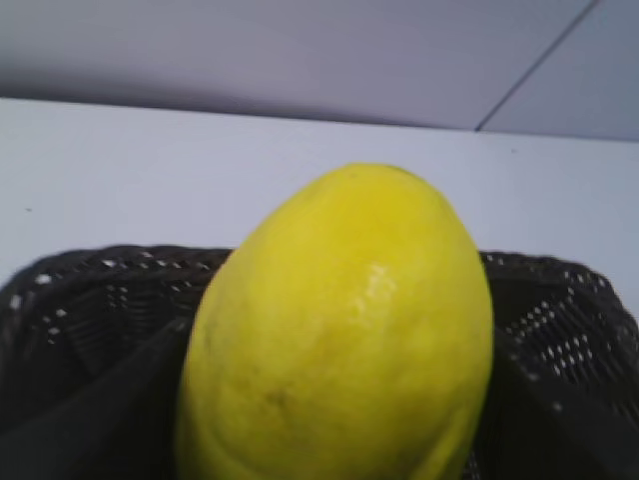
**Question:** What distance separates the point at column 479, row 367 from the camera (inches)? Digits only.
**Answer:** 3.5

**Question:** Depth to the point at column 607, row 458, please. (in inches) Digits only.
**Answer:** 2.8

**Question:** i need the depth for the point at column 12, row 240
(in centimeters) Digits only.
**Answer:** 27.8

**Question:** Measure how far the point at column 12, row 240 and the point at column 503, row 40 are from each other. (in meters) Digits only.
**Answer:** 0.362

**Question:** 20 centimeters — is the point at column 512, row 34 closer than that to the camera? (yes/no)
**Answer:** No

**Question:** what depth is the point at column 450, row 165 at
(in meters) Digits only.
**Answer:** 0.431

